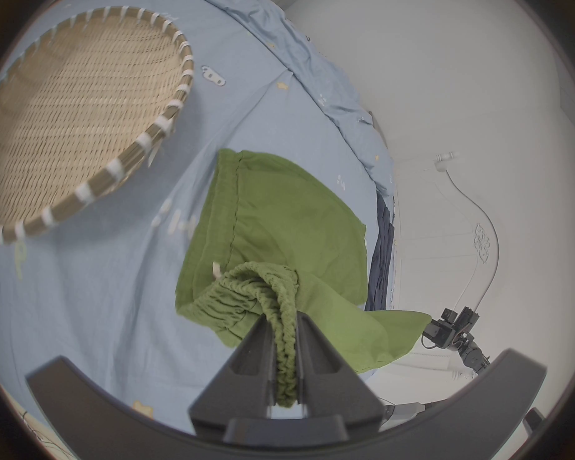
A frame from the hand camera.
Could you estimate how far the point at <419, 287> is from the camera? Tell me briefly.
Close to 73.5cm.
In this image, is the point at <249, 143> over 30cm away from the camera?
no
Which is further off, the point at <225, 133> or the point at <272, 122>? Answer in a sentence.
That's the point at <272, 122>.
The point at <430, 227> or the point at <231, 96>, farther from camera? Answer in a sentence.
It's the point at <430, 227>.
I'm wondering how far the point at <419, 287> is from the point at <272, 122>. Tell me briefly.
roughly 105.1cm
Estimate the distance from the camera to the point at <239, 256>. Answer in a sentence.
The camera is 17.9cm from the point at <239, 256>.
